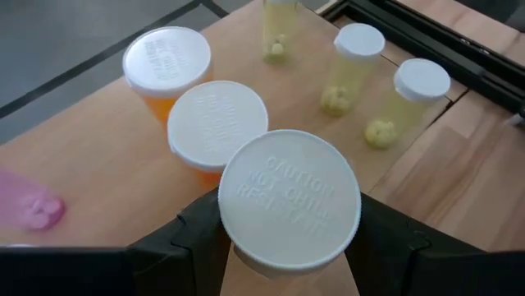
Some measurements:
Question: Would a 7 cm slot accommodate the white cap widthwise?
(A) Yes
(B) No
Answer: (A)

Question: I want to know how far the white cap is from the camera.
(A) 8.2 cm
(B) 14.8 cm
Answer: (A)

